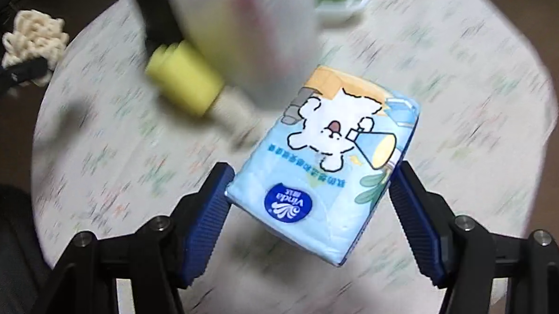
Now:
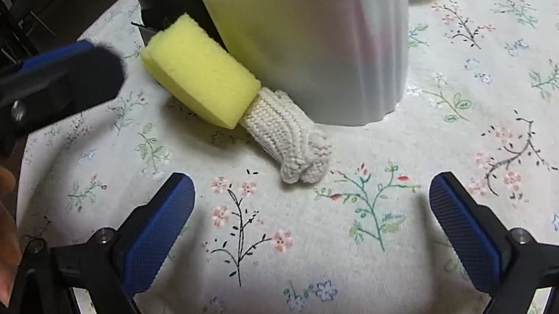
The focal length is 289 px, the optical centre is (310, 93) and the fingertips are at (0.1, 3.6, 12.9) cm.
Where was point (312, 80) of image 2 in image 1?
[251, 85]
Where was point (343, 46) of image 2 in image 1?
[267, 68]
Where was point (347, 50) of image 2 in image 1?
[269, 70]
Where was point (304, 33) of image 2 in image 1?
[246, 60]
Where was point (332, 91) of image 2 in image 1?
[262, 91]
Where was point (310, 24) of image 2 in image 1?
[248, 55]
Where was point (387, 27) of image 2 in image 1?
[294, 58]
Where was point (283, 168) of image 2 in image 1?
[231, 137]
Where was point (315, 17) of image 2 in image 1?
[251, 52]
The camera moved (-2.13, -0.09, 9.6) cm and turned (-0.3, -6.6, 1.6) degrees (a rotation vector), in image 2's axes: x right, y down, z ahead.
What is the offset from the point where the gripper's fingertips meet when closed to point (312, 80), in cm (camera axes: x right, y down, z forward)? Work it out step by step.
In image 1: (251, 85)
Lens distortion: small
Without the rotation = (251, 85) rotated by (0.3, 6.6, -1.6) degrees = (285, 85)
Disparity in x = 285 − 312 = -27 px
Pixels from centre = 285 − 310 = -25 px
Depth = (focal length × move right − pixels from centre × move ahead) ÷ disparity = (289 × (-2.13) − (-25) × 9.6) ÷ (-27) = (-615.57 − (-240)) ÷ (-27) = -375.57 ÷ (-27) = 13.9 cm
Right of the camera = (x − centre x) × depth ÷ focal length = (312 − 310) × 13.9 ÷ 289 = 0.1 cm
Down from the camera = (y − centre y) × depth ÷ focal length = (80 − 93) × 13.9 ÷ 289 = -0.6 cm
From the fingertips = (right, down, depth) − fingertips = (0.1, -0.6, 13.9) − (0.1, 3.6, 12.9) = (0.0, -4.2, 1.0) cm
Between the fingers? no
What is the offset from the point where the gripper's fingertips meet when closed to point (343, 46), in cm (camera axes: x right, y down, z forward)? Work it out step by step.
In image 1: (267, 68)
Lens distortion: small
Without the rotation = (267, 68) rotated by (0.3, 6.6, -1.6) degrees = (300, 67)
Disparity in x = 300 − 343 = -43 px
Pixels from centre = 300 − 310 = -10 px
Depth = (focal length × move right − pixels from centre × move ahead) ÷ disparity = (289 × (-2.13) − (-10) × 9.6) ÷ (-43) = (-615.57 − (-96)) ÷ (-43) = -519.57 ÷ (-43) = 12.1 cm
Right of the camera = (x − centre x) × depth ÷ focal length = (343 − 310) × 12.1 ÷ 289 = 1.4 cm
Down from the camera = (y − centre y) × depth ÷ focal length = (46 − 93) × 12.1 ÷ 289 = -2.0 cm
From the fingertips = (right, down, depth) − fingertips = (1.4, -2.0, 12.1) − (0.1, 3.6, 12.9) = (1.3, -5.6, -0.8) cm
Between the fingers? no
